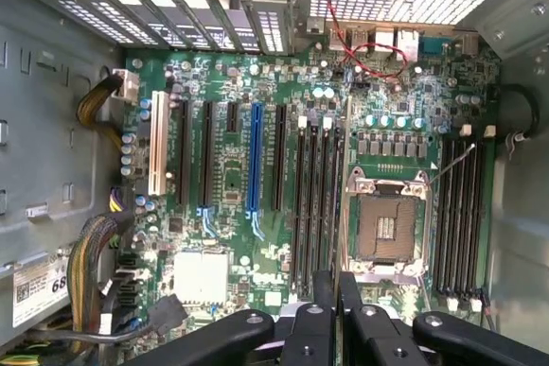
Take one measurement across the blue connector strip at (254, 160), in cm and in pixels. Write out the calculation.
True size ~ 9.1 cm
Endpoints: (252, 212), (258, 102)
Size in pixels = sqrt((258 - 252)**2 + (212 - 102)**2) = 110 px
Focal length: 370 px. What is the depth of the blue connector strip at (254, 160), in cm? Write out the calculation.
Depth = focal length * true size / size in pixels = 370 * 9.1 / 110 = 30.6 cm
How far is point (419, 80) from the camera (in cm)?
31.8
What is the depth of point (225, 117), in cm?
31.6
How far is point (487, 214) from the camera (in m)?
0.324
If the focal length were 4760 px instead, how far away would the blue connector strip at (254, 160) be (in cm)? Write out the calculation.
Depth = focal length * true size / size in pixels = 4760 * 9.1 / 110 = 393.8 cm
